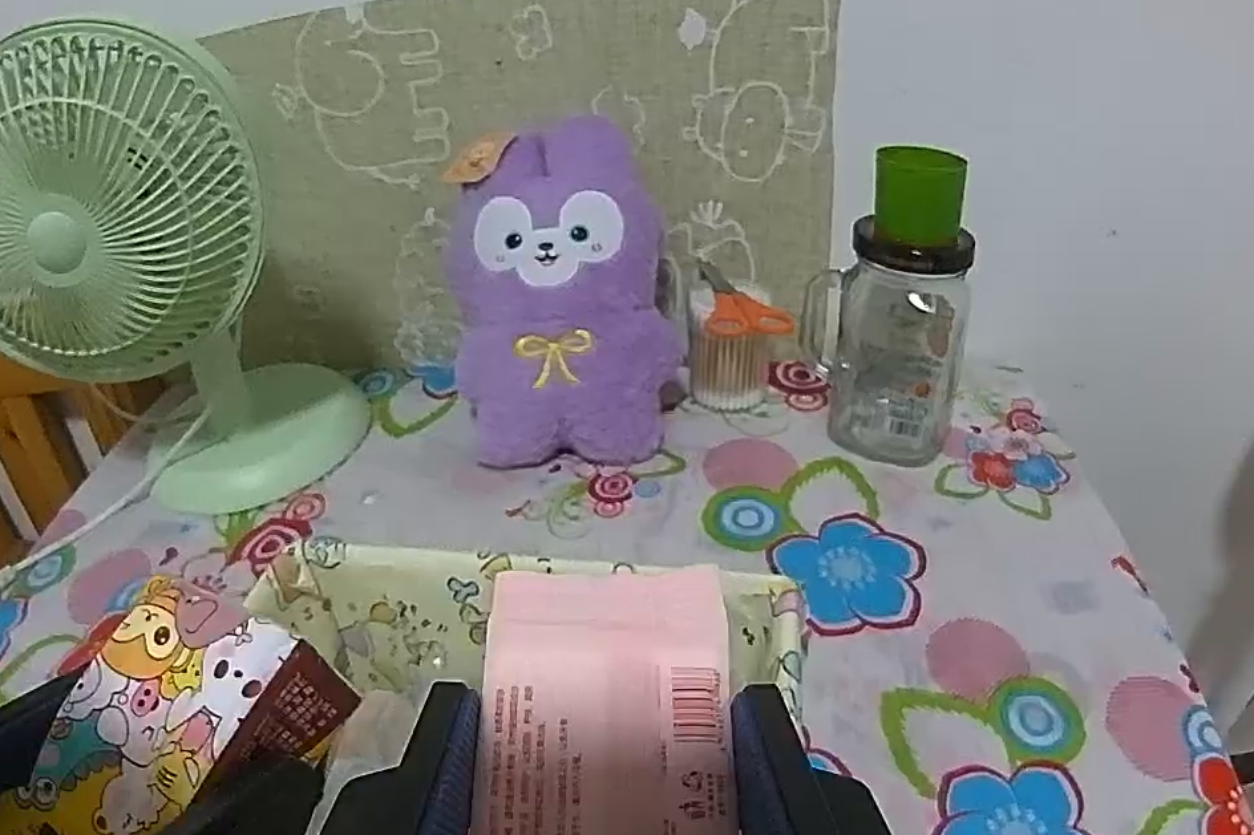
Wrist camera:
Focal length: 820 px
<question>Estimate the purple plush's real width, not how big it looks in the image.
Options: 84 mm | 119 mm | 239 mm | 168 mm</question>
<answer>119 mm</answer>
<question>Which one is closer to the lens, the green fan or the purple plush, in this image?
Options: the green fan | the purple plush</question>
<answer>the green fan</answer>
